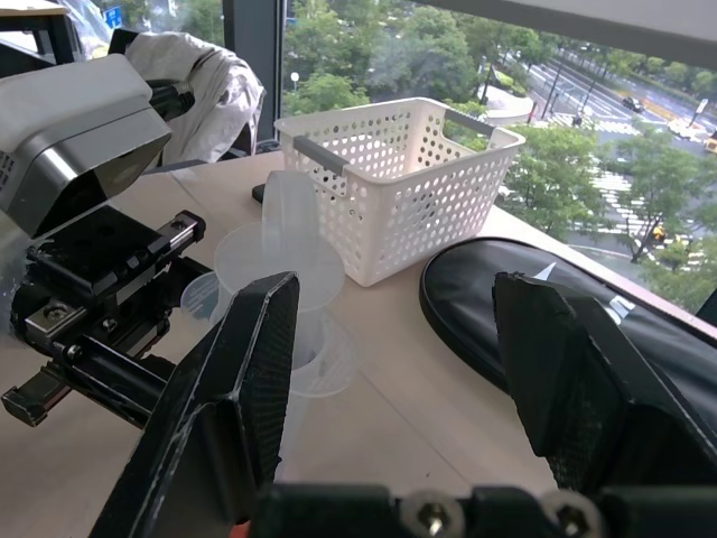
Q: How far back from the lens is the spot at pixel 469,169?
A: 44.2 centimetres.
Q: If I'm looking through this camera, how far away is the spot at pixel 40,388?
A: 15.5 centimetres.
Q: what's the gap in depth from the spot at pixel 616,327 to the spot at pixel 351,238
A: 35.4 centimetres.
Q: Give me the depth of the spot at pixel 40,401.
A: 15.2 centimetres.
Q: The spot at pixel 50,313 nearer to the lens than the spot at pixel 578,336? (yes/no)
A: No.
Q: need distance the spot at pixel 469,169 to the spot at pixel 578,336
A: 39.9 centimetres.
